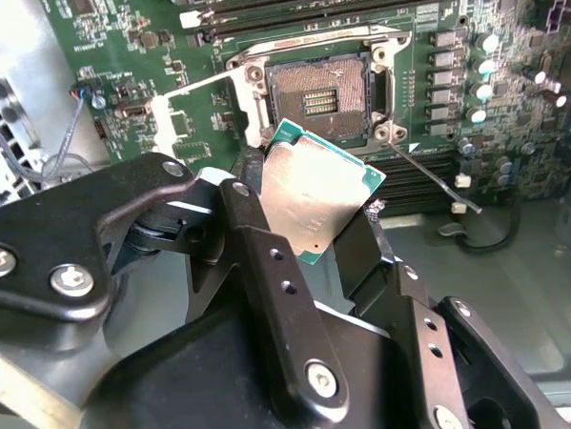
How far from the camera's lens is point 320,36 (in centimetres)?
20.6

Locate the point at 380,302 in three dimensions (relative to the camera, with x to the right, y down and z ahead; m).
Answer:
(0.029, 0.027, 0.115)

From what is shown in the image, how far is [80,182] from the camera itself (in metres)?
0.080

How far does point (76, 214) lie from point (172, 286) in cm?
19.0

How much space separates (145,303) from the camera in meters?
0.242

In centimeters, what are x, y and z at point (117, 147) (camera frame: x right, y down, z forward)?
(-11.1, -4.4, 24.7)

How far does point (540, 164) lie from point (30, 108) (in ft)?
1.122

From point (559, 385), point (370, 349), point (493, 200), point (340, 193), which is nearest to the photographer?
point (370, 349)

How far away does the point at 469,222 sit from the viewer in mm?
261

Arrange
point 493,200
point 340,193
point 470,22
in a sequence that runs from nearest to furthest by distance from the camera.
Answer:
point 340,193, point 470,22, point 493,200

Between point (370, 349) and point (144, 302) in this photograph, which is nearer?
point (370, 349)

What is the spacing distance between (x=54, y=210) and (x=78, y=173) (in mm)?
237

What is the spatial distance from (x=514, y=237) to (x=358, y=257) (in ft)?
0.515

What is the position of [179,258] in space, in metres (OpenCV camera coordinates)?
(-0.078, 0.033, 0.276)

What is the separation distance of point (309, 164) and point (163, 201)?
62 millimetres

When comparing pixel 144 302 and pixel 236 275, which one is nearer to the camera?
pixel 236 275

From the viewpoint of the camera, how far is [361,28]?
0.668 ft

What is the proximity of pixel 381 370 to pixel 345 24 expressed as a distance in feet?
0.601

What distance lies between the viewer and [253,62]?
0.210 m

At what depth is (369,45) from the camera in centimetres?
20.7

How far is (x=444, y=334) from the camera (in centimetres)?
9.3

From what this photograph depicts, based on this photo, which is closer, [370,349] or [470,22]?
[370,349]

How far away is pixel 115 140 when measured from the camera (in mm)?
244
